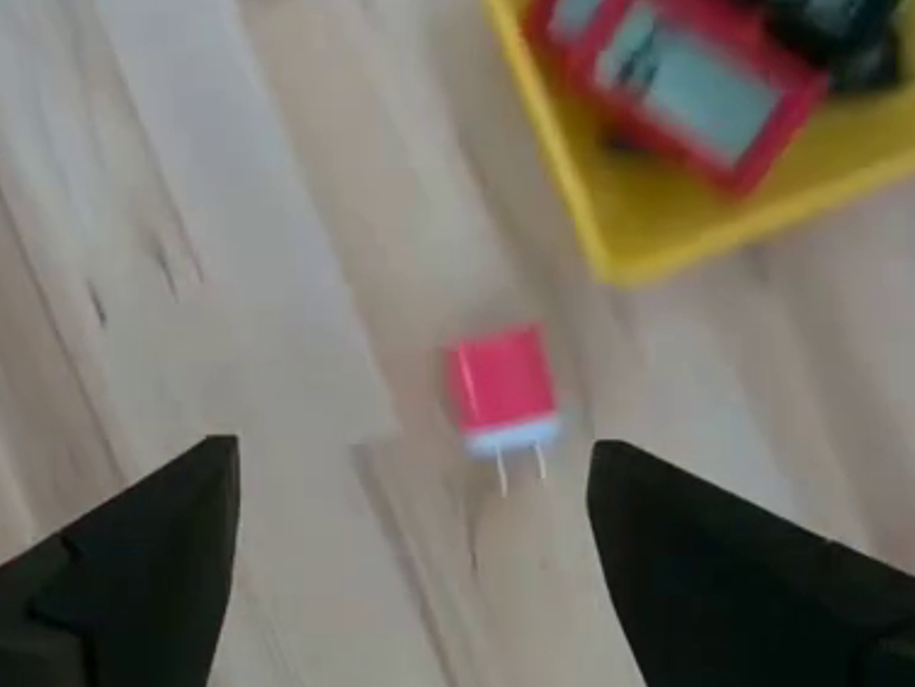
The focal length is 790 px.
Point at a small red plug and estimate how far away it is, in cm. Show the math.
Position in the image: (503, 389)
Edge pixels: (457, 421), (553, 397)
Apparent size = √((553 − 457)² + (421 − 397)²) = 99 px
Actual size ≈ 3.1 cm
Distance from the camera = focal length × actual size ÷ apparent size = 790 × 3.1 ÷ 99 = 24.7 cm
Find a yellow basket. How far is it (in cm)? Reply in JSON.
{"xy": [726, 212], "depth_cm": 21.9}
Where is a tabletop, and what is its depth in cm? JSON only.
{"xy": [52, 212], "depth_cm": 27.7}
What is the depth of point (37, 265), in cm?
27.8
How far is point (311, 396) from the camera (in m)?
0.276
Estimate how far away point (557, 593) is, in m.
0.275
